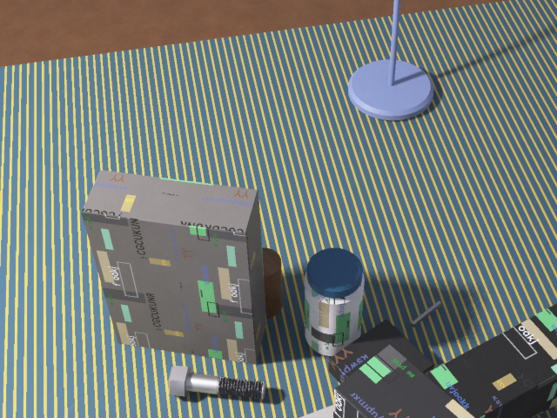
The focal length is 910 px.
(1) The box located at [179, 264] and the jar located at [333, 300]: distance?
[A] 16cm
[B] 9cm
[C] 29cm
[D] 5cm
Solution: A
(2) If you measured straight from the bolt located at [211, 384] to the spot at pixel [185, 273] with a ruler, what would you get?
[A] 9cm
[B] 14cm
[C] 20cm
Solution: B
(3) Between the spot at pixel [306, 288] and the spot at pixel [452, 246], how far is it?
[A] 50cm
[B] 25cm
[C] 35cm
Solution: B
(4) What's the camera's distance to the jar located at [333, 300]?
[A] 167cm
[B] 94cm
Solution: B
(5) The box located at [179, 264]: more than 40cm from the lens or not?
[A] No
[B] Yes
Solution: B
